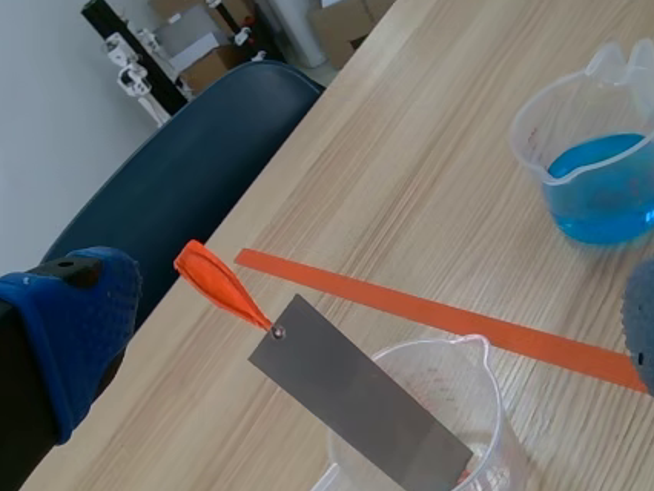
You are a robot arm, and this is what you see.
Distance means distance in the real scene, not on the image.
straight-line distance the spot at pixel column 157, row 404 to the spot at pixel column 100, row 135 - 1.39m
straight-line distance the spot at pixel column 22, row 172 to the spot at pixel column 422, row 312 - 1.28m
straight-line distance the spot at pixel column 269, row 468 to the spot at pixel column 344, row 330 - 0.12m
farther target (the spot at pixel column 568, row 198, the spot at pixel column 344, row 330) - the spot at pixel column 344, row 330
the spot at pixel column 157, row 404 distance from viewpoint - 0.53m
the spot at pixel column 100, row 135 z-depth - 1.75m
